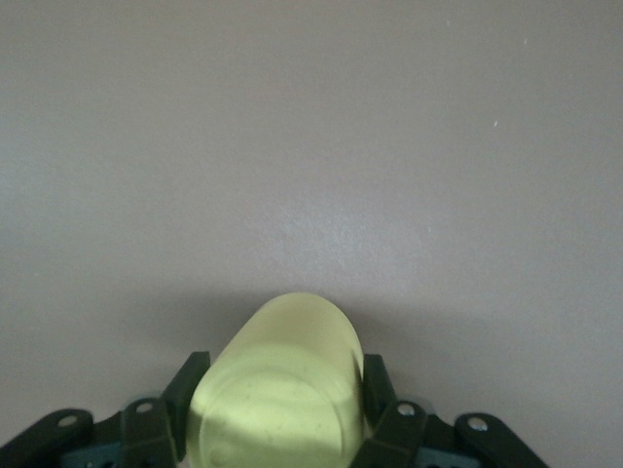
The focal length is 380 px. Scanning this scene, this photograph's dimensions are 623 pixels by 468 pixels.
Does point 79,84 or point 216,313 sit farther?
point 79,84

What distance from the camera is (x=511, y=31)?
21.7 cm

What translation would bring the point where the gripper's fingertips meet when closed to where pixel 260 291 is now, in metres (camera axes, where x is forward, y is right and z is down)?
(0.043, -0.019, -0.029)

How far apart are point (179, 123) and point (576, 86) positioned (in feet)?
0.750

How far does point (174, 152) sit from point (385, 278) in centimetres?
14.1

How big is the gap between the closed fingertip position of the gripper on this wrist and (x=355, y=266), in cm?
6.8

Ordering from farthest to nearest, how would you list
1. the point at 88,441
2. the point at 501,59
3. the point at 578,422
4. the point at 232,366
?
the point at 501,59 → the point at 578,422 → the point at 232,366 → the point at 88,441

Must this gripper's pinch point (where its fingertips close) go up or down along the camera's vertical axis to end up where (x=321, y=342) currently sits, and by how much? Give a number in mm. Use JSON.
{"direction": "up", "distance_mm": 21}

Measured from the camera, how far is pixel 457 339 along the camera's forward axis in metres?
0.197

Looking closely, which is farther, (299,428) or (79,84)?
(79,84)

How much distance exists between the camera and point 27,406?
0.206 metres

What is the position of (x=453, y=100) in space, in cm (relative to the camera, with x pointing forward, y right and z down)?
(21.4, 7.9, -7.7)

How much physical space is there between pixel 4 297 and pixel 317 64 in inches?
8.90

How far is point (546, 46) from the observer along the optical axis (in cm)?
21.4

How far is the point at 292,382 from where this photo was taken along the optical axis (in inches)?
4.69

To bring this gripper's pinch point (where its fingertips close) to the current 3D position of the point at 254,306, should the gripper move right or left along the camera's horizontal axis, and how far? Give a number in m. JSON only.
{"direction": "left", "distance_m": 0.022}

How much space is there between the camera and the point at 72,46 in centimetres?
23.2

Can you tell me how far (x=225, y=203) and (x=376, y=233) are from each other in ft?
0.283

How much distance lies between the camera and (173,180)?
217mm

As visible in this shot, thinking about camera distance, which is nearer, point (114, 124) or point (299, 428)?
point (299, 428)

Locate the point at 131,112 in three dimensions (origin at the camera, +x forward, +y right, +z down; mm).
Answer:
(224, -109, -74)

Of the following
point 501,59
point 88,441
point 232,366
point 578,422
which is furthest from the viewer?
point 501,59

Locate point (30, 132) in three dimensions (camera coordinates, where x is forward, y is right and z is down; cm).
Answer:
(22.6, -17.2, -6.3)

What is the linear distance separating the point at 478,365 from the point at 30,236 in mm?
261

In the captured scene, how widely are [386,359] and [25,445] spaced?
0.152m

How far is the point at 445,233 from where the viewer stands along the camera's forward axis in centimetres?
20.4

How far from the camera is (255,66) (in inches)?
8.78
